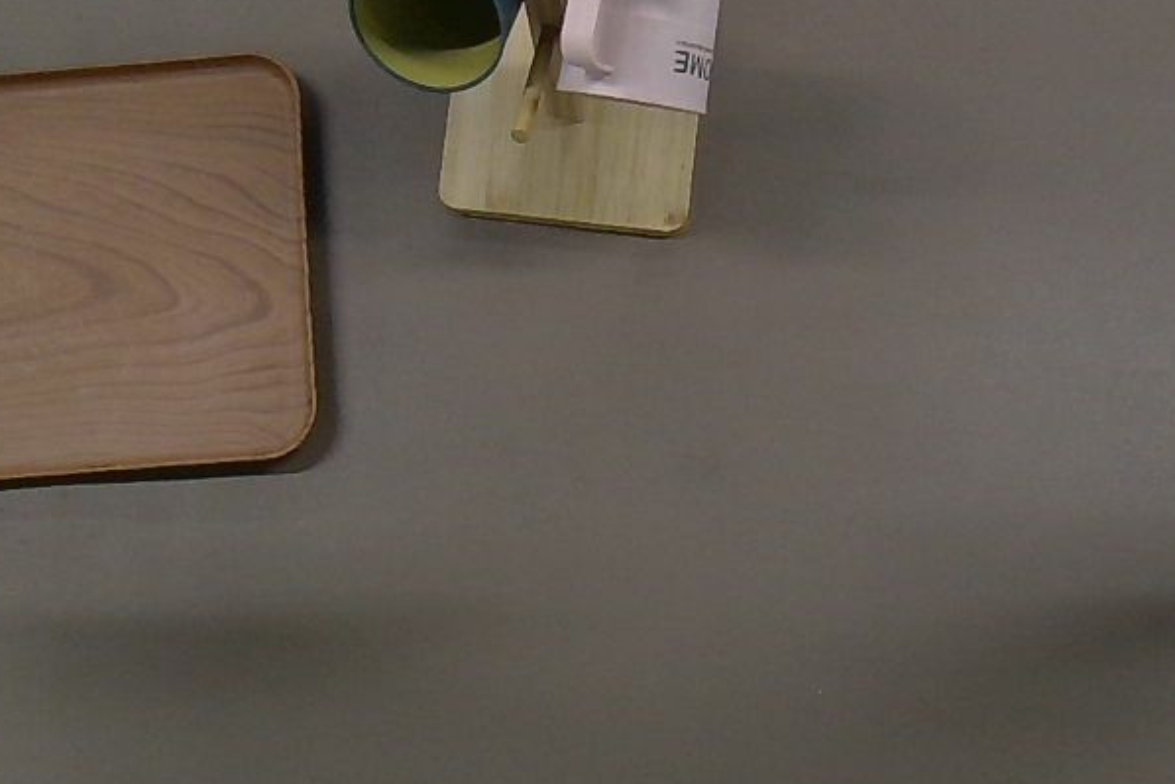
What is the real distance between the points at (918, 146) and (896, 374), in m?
0.15
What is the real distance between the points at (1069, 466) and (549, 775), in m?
0.38
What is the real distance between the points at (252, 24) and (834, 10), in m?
0.38
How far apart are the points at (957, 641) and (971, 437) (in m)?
0.13
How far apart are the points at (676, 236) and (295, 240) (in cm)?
24.3
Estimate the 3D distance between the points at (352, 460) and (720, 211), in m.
0.29
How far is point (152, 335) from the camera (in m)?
0.85
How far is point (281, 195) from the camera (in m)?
0.86
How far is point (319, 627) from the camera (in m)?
0.85
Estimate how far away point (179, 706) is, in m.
0.84
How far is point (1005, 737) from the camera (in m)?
0.84
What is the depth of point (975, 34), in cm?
88.3
